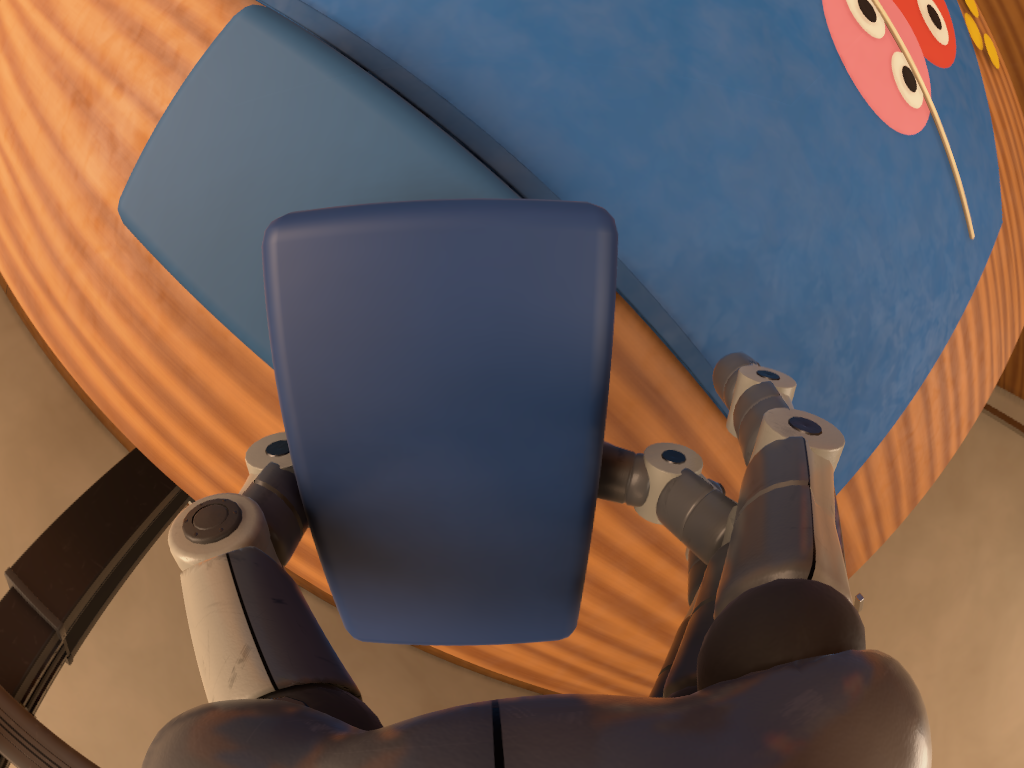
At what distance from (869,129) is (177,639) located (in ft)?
6.230

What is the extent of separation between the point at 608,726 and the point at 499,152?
1.017 ft

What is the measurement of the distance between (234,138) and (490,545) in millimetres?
250

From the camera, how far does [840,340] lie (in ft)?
1.130

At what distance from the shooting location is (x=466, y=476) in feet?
0.346

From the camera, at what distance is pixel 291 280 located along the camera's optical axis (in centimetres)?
8.5

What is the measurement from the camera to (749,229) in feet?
0.982

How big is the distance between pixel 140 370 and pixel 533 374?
45.1cm

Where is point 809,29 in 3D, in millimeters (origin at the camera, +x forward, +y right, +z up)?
(221, 295, 351)

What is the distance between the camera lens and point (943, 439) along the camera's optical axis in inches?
17.42

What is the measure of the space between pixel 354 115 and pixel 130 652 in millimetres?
1497

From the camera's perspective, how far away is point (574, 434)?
10.4 cm

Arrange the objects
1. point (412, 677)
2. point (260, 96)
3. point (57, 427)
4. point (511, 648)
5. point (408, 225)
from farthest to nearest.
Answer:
point (412, 677) > point (57, 427) > point (511, 648) > point (260, 96) > point (408, 225)

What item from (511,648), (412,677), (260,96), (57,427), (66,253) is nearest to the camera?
(260,96)

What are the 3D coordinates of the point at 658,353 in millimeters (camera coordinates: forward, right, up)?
(345, 128, 27)

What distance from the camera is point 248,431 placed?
0.345 meters

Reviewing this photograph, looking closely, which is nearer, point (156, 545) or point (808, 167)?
point (808, 167)

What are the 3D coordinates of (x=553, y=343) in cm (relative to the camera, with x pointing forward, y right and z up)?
(9.6, 1.0, 0.9)

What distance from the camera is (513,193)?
0.209m

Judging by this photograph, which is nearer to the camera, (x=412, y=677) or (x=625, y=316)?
(x=625, y=316)

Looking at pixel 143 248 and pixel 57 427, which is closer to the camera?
pixel 143 248

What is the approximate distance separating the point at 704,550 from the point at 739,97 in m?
0.358

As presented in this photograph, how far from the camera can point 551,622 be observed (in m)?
0.128
